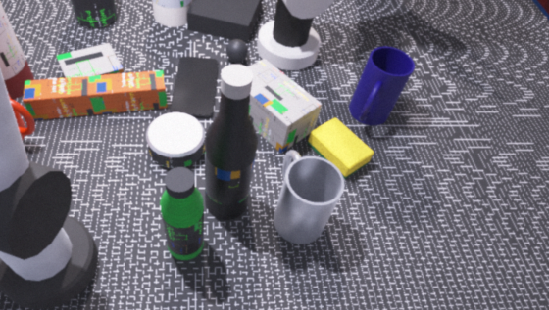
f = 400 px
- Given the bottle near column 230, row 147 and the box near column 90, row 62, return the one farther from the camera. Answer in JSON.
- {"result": "box"}
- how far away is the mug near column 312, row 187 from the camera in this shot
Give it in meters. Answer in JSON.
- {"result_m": 0.543}
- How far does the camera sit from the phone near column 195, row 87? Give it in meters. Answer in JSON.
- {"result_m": 0.677}
